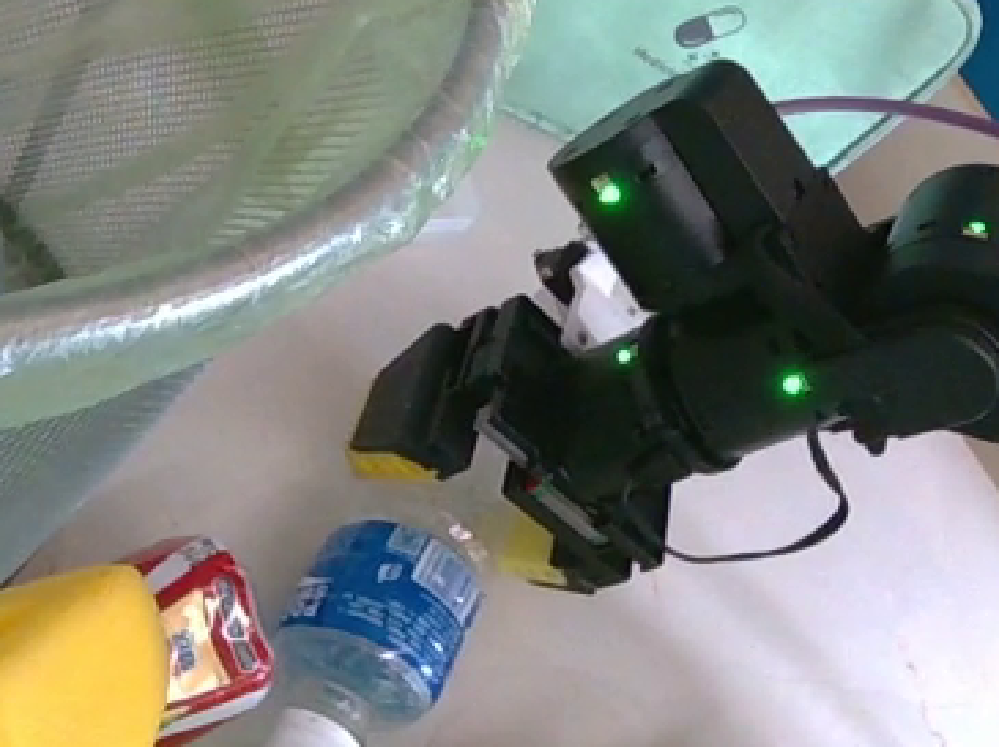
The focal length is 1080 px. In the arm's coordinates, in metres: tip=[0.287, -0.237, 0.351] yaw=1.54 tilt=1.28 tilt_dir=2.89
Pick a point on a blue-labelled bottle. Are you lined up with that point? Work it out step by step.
Blue-labelled bottle: at (379, 606)
Where the gripper would land if it went straight down: below the image
Error right in the image ≈ 0.079 m
Error up in the image ≈ 0.119 m
Image right, in the arm's axes = (cos(yaw), sin(yaw)) = (cos(1.54), sin(1.54)) = (0.031, 1.000)
Image up, in the arm's axes = (-sin(yaw), cos(yaw)) = (-1.000, 0.031)
Move = error right × image right + error up × image up = 0.079 × (0.031, 1.000) + 0.119 × (-1.000, 0.031) = (-0.117, 0.083) m
Goal = tip + move = (0.287, -0.237) + (-0.117, 0.083) = (0.170, -0.154) m
Length of the move = √((-0.117)² + 0.083²) = 0.143 m
Lined up (within 0.02 m)? 0.143 ≥ 0.02, so no
